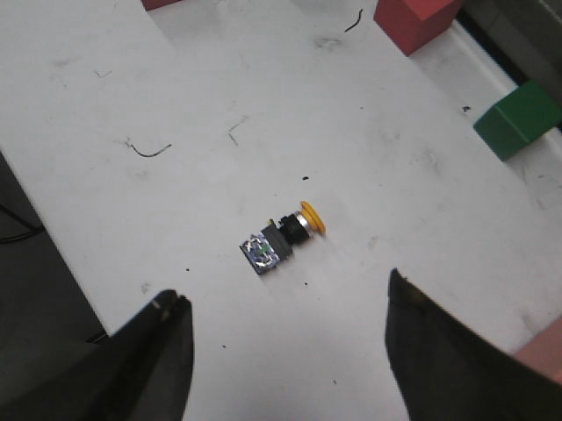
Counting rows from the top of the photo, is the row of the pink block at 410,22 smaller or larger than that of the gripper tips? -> smaller
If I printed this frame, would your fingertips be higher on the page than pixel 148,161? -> nope
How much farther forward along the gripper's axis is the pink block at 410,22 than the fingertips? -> 36.3 centimeters
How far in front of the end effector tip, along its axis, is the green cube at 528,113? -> 30.2 centimeters
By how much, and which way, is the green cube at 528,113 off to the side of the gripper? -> right by 22.1 centimeters
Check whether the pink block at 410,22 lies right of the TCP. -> yep
